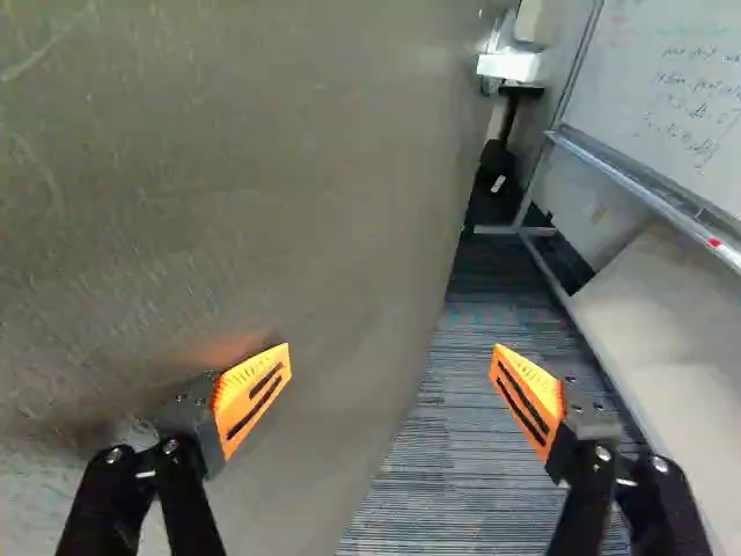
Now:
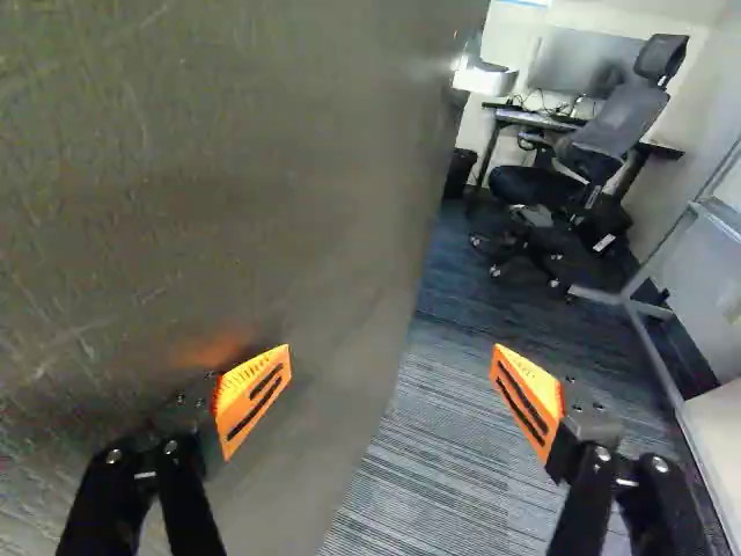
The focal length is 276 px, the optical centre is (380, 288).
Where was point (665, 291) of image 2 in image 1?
[548, 213]
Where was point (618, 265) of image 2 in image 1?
[512, 201]
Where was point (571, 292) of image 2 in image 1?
[476, 232]
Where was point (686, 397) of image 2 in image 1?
[571, 293]
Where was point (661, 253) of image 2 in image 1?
[536, 181]
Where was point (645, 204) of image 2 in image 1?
[526, 140]
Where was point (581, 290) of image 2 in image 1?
[483, 228]
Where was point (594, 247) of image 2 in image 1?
[491, 189]
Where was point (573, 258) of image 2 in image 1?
[475, 202]
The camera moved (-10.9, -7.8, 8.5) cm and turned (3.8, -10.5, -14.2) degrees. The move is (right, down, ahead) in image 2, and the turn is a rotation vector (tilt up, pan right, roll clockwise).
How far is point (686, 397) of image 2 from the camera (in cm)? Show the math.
Match in image 1: (571, 293)
Lens distortion: too large to triangulate
Depth by eye ~ 117.2 cm
